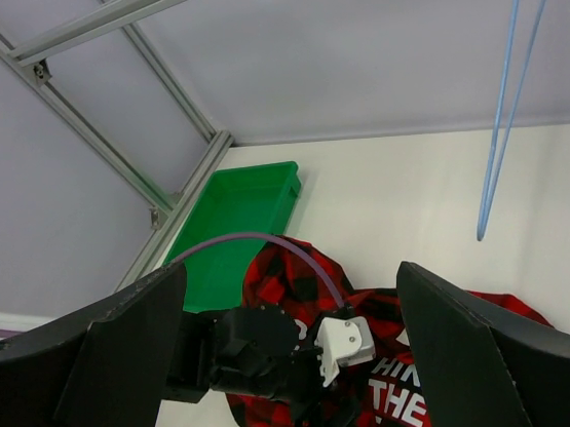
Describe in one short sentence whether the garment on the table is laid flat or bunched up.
The garment is bunched up and wrinkled.
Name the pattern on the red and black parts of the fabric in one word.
Plaid
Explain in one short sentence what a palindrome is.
A palindrome is a word or phrase that reads the same forwards and backwards.
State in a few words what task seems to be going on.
Handling or folding a garment
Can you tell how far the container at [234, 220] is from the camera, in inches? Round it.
37 in
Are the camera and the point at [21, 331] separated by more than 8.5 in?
Yes
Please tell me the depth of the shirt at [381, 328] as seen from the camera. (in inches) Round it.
22 in
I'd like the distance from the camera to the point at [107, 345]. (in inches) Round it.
3 in
